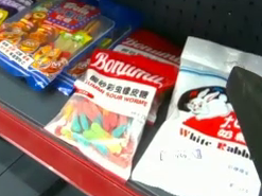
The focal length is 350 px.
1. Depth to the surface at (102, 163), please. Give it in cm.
43.0cm
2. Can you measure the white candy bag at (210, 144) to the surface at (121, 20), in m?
0.279m
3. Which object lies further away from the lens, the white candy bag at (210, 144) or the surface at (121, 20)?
the surface at (121, 20)
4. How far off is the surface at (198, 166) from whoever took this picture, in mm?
420mm
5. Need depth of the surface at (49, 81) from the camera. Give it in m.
0.487m
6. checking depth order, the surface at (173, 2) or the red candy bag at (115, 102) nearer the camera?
the red candy bag at (115, 102)
